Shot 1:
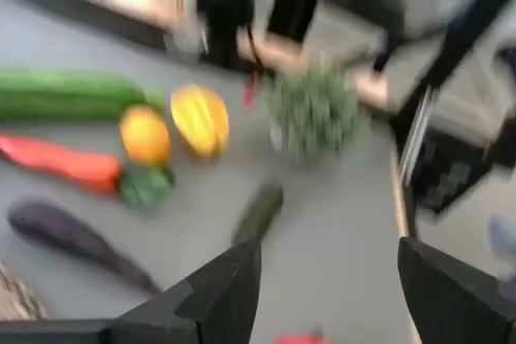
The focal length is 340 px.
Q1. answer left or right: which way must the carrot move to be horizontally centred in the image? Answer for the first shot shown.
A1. right

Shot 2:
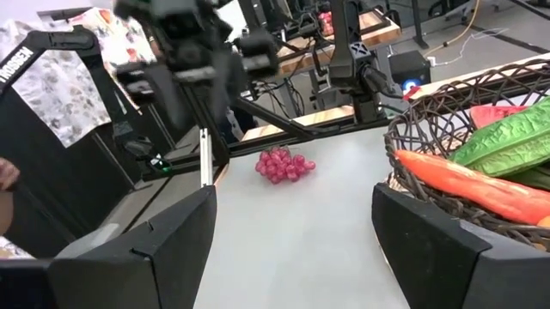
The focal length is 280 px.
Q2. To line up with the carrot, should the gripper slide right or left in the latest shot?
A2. right

